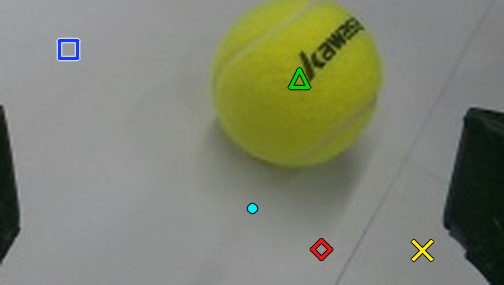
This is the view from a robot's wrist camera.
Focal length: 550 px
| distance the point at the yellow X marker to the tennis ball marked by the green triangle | 3.6 inches |
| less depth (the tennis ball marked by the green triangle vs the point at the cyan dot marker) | the tennis ball marked by the green triangle |
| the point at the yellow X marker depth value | 8.8 inches |
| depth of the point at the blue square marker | 10.1 inches |
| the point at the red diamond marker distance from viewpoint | 8.5 inches |
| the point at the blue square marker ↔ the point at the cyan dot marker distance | 4.7 inches |
